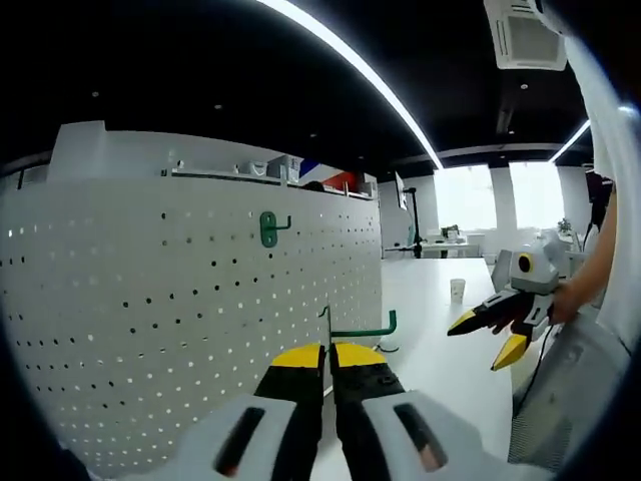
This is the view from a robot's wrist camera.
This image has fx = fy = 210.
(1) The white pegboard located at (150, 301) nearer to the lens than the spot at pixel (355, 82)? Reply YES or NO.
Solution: YES
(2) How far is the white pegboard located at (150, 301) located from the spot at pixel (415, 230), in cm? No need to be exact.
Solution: 238 centimetres
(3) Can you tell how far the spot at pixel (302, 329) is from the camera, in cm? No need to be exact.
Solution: 30 centimetres
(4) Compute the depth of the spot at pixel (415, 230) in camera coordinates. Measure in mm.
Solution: 2200 millimetres
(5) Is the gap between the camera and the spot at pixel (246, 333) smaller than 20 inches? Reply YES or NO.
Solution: YES
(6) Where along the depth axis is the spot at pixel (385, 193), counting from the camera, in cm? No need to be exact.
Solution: 537 centimetres
